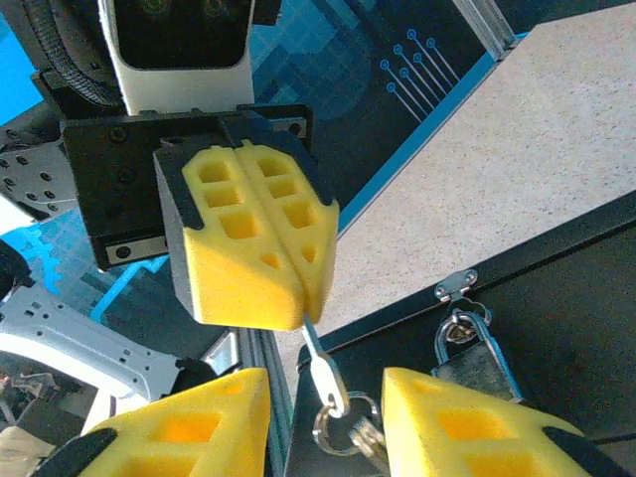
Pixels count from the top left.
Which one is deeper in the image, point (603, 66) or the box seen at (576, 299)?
point (603, 66)
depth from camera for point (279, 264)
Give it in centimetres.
10.8 cm
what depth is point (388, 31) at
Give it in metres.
0.715 m
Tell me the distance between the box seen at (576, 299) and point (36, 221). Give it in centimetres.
31.8 cm
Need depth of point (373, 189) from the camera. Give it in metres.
0.799 m
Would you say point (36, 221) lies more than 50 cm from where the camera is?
no
